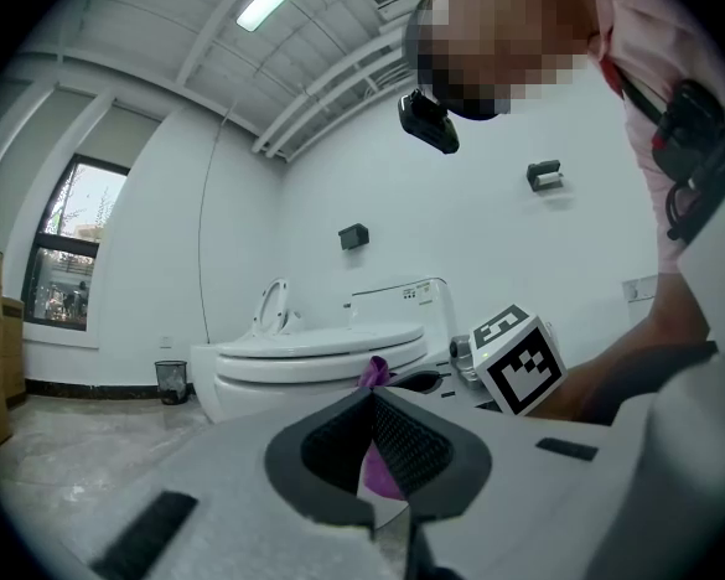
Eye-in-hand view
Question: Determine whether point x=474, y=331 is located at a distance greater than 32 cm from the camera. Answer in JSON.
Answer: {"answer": false}

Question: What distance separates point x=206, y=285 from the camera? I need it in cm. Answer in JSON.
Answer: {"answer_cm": 128.5}

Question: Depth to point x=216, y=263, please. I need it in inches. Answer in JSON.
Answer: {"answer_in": 54.2}

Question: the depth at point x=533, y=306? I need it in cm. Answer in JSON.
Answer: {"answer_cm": 62.1}

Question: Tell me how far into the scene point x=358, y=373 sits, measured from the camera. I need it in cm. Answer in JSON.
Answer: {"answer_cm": 22.1}

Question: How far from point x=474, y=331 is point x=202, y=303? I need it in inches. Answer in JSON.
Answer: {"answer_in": 69.2}

